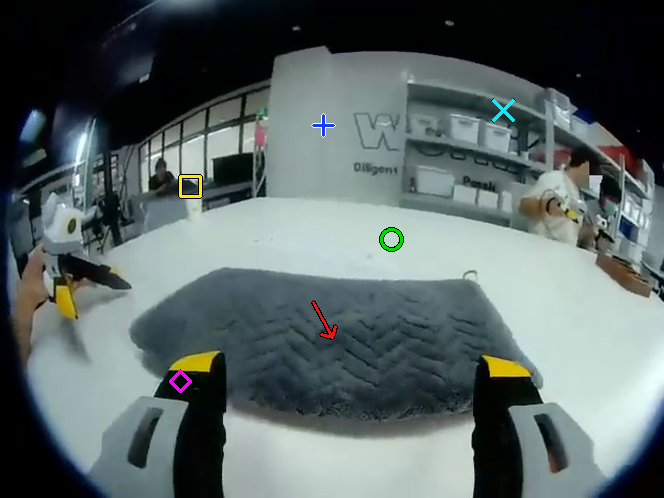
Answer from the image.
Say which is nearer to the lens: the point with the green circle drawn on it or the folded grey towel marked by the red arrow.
the folded grey towel marked by the red arrow
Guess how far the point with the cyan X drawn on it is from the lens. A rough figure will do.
~5 feet
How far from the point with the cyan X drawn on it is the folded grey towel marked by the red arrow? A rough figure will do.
~9 feet
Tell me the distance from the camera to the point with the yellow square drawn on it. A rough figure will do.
~6 feet
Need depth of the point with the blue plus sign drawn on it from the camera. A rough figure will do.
~8 feet
